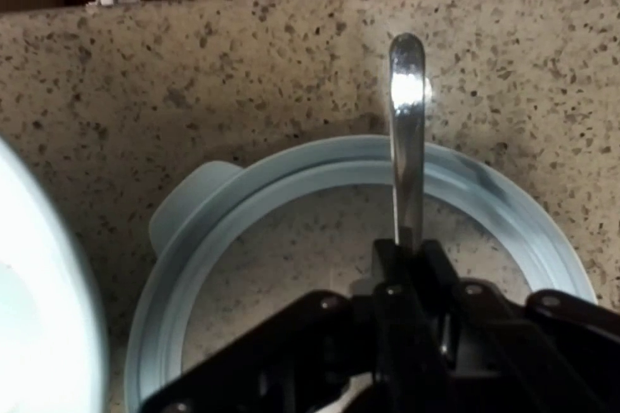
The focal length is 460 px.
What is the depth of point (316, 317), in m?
0.114
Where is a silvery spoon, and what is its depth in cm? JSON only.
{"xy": [408, 133], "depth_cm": 15.2}
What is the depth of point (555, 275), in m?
0.189
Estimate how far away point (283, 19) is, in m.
0.196
